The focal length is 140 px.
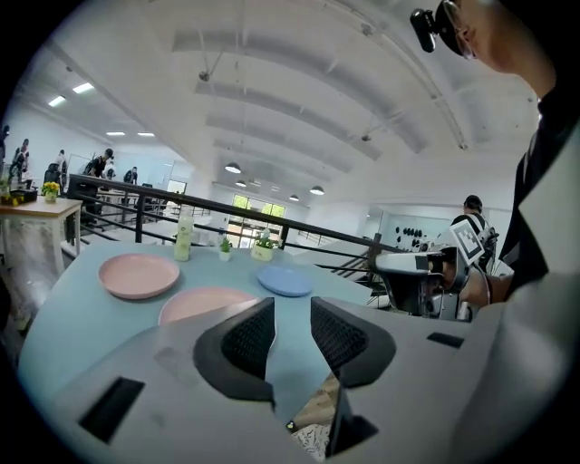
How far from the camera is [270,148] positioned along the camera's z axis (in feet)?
13.514

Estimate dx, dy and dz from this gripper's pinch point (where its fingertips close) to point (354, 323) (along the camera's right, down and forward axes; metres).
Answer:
(0.027, -0.001, -0.045)

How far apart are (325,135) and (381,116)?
1.605 metres

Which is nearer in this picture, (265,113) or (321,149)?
(265,113)

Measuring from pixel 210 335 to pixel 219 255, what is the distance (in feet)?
2.013

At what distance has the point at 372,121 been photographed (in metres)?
2.220

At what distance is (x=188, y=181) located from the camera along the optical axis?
395.9 cm

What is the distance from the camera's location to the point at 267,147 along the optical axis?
4093 mm

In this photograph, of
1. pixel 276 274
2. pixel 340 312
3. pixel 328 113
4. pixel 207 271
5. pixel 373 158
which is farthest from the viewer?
pixel 373 158

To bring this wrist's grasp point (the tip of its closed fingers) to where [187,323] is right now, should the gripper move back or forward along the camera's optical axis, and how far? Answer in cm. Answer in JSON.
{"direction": "back", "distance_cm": 5.0}

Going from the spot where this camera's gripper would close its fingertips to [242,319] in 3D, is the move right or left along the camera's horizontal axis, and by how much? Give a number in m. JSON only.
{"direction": "left", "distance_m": 0.039}

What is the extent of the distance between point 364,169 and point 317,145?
1831mm

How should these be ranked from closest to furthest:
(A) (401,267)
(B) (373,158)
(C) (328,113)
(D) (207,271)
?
(A) (401,267) → (D) (207,271) → (C) (328,113) → (B) (373,158)

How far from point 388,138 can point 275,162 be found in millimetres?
3648

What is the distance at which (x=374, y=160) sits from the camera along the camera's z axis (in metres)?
3.562

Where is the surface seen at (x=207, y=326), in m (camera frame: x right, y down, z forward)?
(-0.048, 0.054, 0.061)

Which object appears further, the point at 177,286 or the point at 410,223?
the point at 410,223

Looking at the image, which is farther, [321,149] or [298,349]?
[321,149]

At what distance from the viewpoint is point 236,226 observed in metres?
6.065

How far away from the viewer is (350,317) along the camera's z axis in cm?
7.1

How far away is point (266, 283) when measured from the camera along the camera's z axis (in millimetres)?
481

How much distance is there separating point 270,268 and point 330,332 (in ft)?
1.834

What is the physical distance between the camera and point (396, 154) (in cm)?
289.7

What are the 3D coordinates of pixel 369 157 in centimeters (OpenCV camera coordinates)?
(225.5, -218.0, 345.4)

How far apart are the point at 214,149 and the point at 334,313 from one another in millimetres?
5903

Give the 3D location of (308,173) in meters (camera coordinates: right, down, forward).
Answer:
(0.620, -2.259, 5.130)

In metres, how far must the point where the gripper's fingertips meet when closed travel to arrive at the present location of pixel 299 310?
0.332
